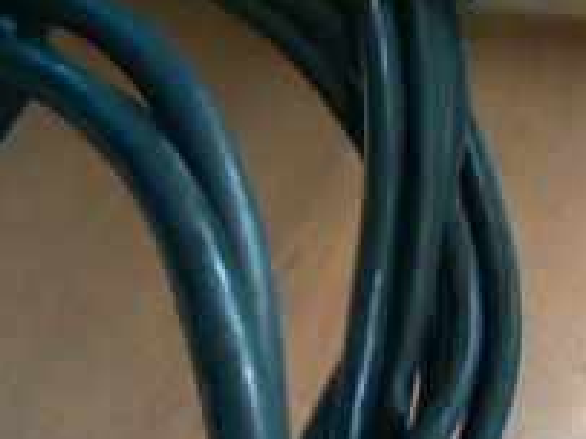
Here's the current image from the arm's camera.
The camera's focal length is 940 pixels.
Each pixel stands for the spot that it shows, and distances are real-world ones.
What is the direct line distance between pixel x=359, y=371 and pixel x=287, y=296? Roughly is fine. Best guess: 18 inches.
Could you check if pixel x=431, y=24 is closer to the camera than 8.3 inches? yes
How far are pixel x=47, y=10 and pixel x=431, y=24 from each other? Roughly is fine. Roughly 2 inches in a straight line.
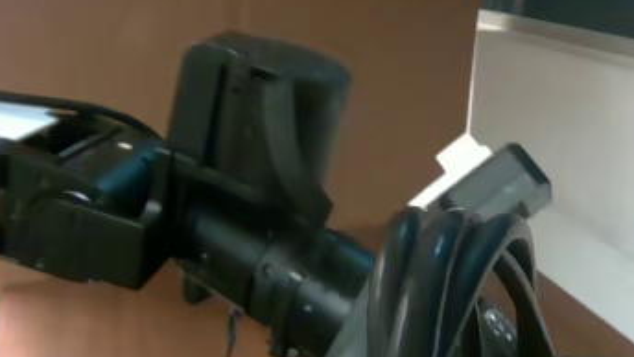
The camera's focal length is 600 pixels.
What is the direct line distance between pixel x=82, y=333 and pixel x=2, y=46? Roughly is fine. Best guess: 15 inches.
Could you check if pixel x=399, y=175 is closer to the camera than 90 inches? yes
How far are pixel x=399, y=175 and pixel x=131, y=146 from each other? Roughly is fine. Roughly 33 inches in a straight line.
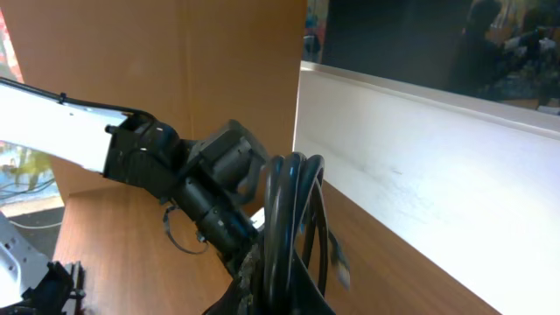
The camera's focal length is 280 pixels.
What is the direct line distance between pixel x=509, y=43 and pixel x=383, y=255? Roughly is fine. Best guess: 21 inches.
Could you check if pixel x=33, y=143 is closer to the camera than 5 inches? no
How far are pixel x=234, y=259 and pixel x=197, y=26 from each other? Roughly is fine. Roughly 29 inches in a straight line.
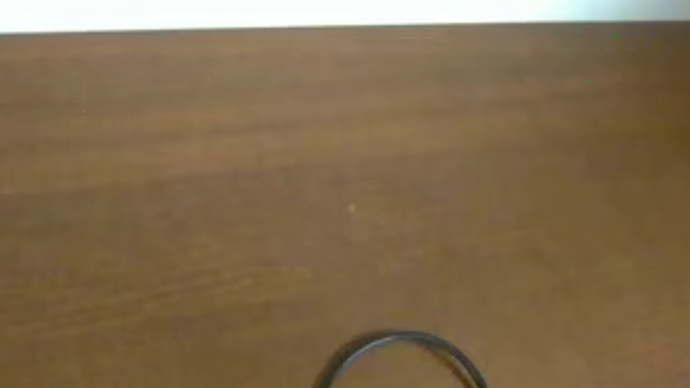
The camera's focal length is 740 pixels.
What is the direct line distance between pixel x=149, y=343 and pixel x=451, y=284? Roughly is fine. Best guess: 9 inches.
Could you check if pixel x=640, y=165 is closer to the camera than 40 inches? yes
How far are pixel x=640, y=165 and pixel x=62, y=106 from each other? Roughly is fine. Roughly 20 inches in a straight line.
